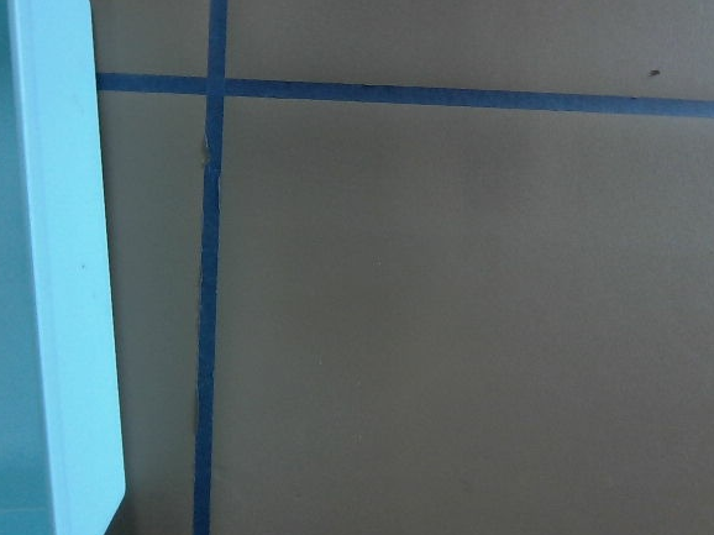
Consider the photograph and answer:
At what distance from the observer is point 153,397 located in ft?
1.12

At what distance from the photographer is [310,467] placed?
350 millimetres

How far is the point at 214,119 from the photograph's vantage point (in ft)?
1.09

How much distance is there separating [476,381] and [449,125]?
15.5cm

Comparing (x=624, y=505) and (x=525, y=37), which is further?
(x=624, y=505)

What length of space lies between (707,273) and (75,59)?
383 millimetres

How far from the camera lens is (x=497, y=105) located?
0.34 m

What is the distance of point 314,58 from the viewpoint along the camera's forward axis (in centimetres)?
33.2

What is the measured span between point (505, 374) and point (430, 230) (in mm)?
100

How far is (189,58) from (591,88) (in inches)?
9.38

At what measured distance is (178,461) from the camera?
34.5 cm

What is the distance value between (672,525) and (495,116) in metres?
0.28

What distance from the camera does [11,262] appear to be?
329 millimetres

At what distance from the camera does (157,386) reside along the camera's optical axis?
1.119 ft

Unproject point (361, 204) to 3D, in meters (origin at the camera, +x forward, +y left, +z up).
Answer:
(0.340, -0.003, 0.038)

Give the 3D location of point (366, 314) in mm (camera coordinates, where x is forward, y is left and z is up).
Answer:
(345, -6, -28)

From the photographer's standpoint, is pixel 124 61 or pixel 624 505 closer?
pixel 124 61

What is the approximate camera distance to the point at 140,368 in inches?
13.37

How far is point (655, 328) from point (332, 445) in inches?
8.28

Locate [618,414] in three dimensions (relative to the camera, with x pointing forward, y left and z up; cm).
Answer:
(35.9, -16.1, -9.1)

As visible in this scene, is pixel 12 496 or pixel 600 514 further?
pixel 600 514
